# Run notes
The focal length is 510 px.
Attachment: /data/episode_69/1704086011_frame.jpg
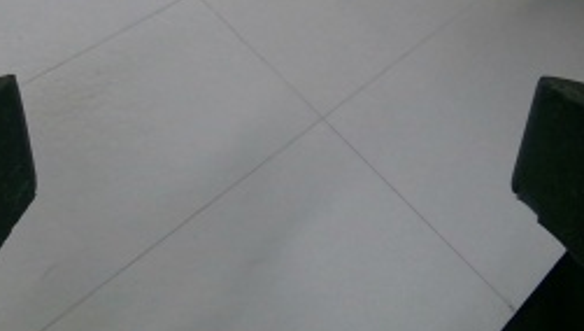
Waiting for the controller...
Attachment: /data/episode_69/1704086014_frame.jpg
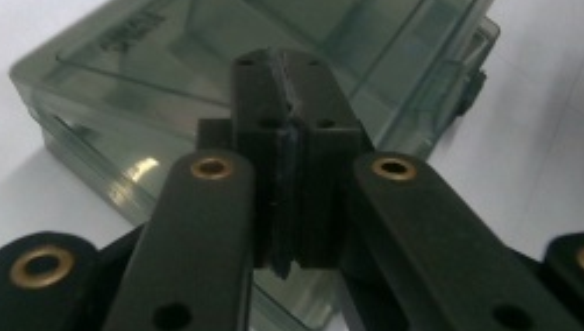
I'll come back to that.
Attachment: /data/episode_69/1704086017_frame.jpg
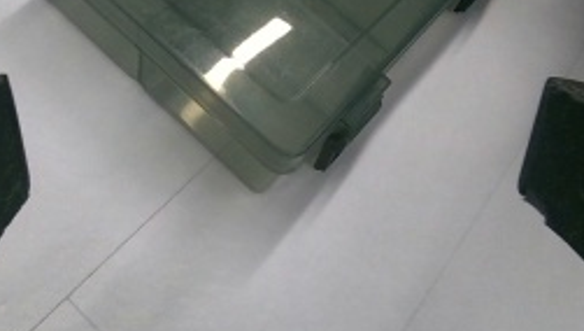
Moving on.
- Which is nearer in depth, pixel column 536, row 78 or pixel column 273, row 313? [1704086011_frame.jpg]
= pixel column 273, row 313
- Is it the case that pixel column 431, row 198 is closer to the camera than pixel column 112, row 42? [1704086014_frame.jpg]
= yes
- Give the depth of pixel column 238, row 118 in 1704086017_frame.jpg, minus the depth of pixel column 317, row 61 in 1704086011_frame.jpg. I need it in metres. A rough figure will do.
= -0.09
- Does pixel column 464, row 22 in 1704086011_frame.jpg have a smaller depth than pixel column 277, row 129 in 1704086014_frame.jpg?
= no
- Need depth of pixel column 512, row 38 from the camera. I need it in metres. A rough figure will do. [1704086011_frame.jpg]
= 0.27
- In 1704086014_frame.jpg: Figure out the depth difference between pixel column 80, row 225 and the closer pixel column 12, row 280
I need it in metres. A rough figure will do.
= 0.14
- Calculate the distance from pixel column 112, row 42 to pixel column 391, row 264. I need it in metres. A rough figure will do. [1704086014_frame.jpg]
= 0.16
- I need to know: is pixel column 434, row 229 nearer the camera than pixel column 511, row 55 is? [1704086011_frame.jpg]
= yes
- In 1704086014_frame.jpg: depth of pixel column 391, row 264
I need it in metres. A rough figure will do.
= 0.07
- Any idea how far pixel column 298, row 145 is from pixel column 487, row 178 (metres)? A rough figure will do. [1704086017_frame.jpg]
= 0.11
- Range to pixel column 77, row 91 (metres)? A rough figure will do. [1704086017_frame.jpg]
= 0.18
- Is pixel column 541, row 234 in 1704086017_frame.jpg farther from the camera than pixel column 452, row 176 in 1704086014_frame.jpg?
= no
